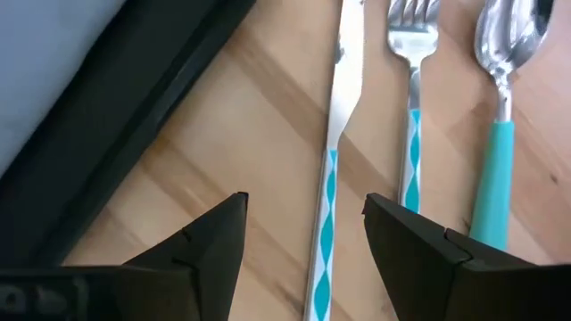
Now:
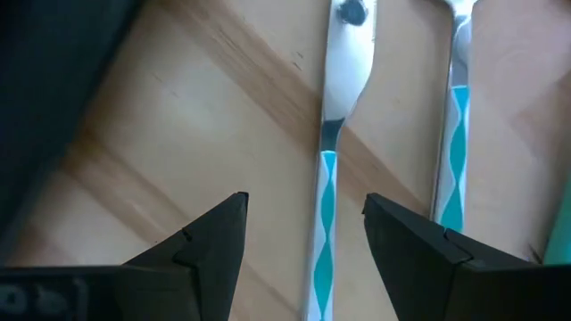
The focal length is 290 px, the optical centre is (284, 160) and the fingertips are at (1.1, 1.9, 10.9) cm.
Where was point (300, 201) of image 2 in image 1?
[311, 183]
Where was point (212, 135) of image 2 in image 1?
[250, 137]
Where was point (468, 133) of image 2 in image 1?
[421, 139]
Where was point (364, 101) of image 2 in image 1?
[355, 115]
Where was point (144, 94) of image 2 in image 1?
[206, 109]
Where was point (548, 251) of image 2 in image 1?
[473, 221]
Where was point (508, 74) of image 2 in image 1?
[443, 103]
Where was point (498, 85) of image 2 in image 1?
[437, 109]
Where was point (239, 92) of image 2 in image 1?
[271, 107]
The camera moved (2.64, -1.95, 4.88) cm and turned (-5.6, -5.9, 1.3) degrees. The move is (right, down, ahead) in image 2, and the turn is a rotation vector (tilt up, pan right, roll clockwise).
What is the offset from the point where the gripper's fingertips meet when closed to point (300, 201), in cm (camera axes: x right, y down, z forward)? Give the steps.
In image 1: (311, 183)
Lens distortion: small
With the camera's turn undone = (311, 183) rotated by (5.6, 5.9, -1.3) degrees = (342, 154)
Shift in y = 154 - 201 = -47 px
Pixels from centre = 154 - 160 = -6 px
Depth = (focal length * move down - pixels from centre * move ahead) / shift = (290 * (-1.95) - (-6) * 4.88) / (-47) = (-565.5 - (-29.28)) / (-47) = -536.22 / (-47) = 11.4 cm
Right of the camera = (x - centre x) * depth / focal length = (300 - 284) * 11.4 / 290 = 0.6 cm
Down from the camera = (y - centre y) * depth / focal length = (201 - 160) * 11.4 / 290 = 1.6 cm
From the fingertips = (right, down, depth) - fingertips = (0.6, 1.6, 11.4) - (1.1, 1.9, 10.9) = (-0.5, -0.3, 0.5) cm
Between the fingers? maybe
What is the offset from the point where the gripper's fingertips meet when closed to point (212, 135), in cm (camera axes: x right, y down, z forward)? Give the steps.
In image 1: (250, 137)
Lens distortion: small
With the camera's turn undone = (250, 137) rotated by (5.6, 5.9, -1.3) degrees = (279, 109)
Shift in x = 279 - 212 = 67 px
Pixels from centre = 279 - 284 = -5 px
Depth = (focal length * move right - pixels from centre * move ahead) / shift = (290 * 2.64 - (-5) * 4.88) / 67 = (765.6 - (-24.4)) / 67 = 790 / 67 = 11.8 cm
Right of the camera = (x - centre x) * depth / focal length = (212 - 284) * 11.8 / 290 = -2.9 cm
Down from the camera = (y - centre y) * depth / focal length = (135 - 160) * 11.8 / 290 = -1.0 cm
From the fingertips = (right, down, depth) - fingertips = (-2.9, -1.0, 11.8) - (1.1, 1.9, 10.9) = (-4.0, -2.9, 0.9) cm
Between the fingers? no
